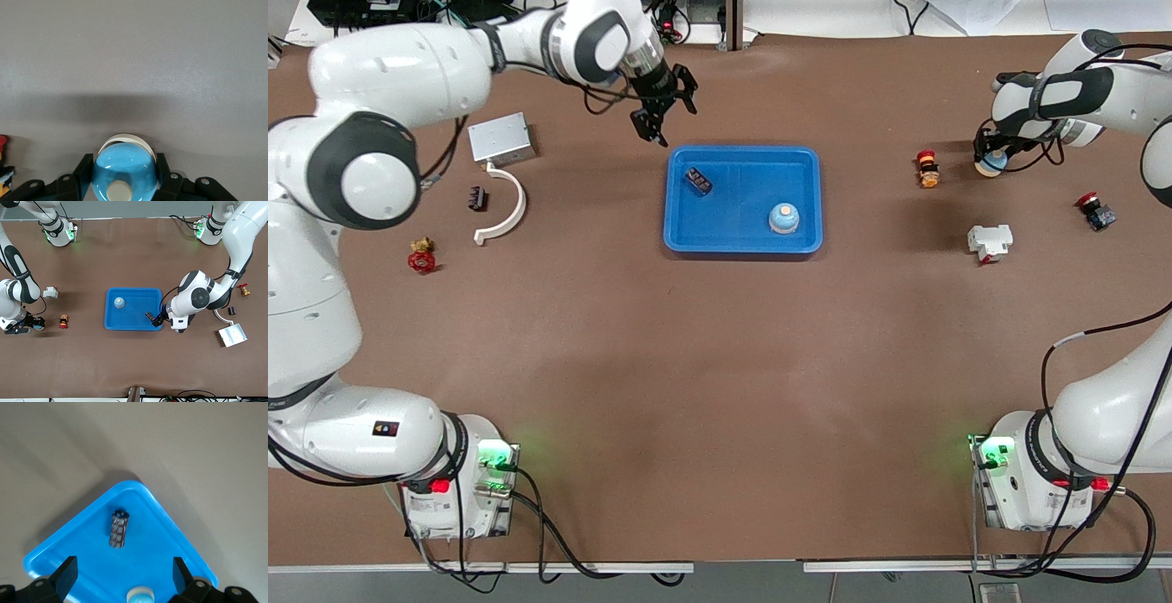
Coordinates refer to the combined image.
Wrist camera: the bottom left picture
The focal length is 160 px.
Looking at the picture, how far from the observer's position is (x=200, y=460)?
0.26 meters

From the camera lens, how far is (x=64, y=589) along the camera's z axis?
0.12 meters

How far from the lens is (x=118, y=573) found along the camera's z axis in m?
0.35

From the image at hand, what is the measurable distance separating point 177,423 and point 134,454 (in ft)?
0.25

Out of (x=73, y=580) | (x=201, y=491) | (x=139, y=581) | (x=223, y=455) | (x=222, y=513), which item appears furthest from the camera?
(x=139, y=581)

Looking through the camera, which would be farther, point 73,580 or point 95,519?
point 95,519

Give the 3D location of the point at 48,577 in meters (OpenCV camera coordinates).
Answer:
(-0.065, 0.055, 0.120)

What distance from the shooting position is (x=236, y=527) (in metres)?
0.33

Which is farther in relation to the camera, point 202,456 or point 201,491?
point 201,491

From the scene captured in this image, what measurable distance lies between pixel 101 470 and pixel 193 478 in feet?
0.50

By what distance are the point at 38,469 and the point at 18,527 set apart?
0.371 ft

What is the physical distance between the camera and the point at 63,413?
21.7 cm

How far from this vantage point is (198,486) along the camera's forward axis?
282 millimetres

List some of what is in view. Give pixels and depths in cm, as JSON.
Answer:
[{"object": "capacitor", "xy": [118, 529], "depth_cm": 26.8}, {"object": "tray floor", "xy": [159, 540], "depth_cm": 32.0}]

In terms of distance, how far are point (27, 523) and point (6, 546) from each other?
6.5 centimetres

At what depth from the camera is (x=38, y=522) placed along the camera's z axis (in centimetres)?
27.9

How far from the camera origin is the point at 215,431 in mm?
246

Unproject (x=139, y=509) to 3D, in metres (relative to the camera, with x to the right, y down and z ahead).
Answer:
(0.008, 0.009, 0.287)
